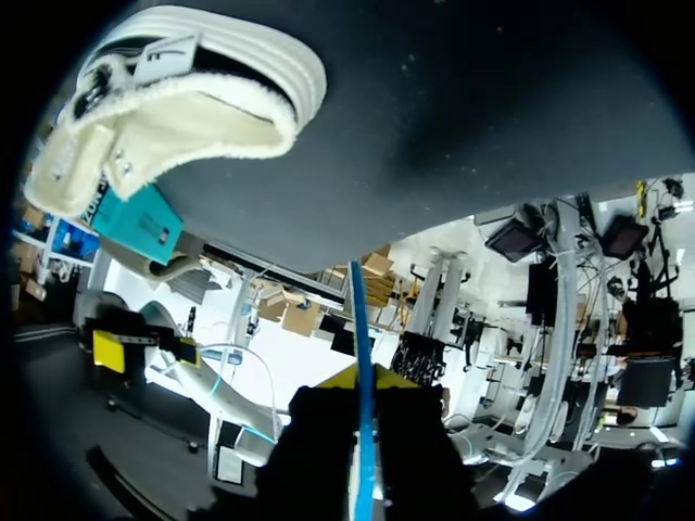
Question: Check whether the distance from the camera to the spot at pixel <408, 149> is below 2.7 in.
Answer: nope

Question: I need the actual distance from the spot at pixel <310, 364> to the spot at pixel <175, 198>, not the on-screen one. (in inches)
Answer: 135.4 in

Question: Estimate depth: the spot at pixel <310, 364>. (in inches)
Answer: 133.6 in

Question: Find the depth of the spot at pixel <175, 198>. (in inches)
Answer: 14.2 in

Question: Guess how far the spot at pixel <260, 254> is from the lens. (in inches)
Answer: 26.3 in

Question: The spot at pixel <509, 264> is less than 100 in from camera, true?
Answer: yep

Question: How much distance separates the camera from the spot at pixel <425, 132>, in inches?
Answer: 4.9 in

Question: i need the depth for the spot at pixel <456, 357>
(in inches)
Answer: 147.1 in

